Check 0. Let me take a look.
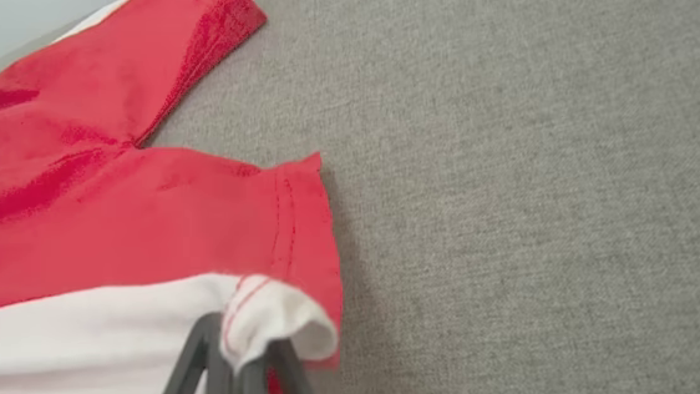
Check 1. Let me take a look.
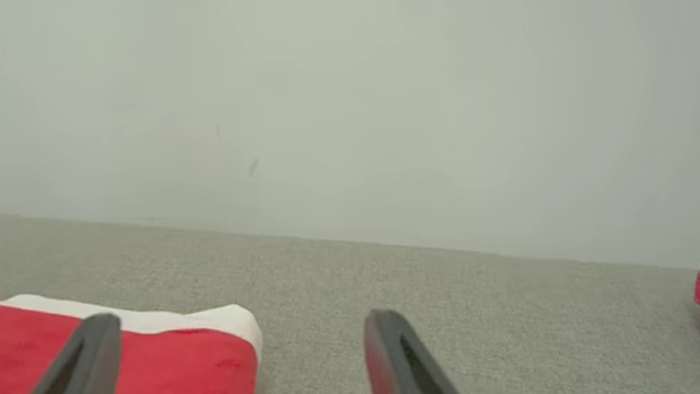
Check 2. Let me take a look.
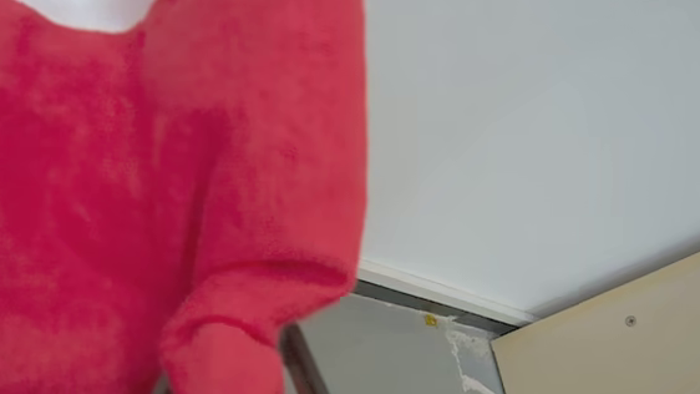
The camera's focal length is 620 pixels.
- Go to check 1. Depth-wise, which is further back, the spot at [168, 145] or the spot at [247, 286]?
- The spot at [168, 145].
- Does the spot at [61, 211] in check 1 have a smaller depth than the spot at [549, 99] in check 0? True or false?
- False.
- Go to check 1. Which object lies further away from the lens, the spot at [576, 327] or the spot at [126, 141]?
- The spot at [126, 141].
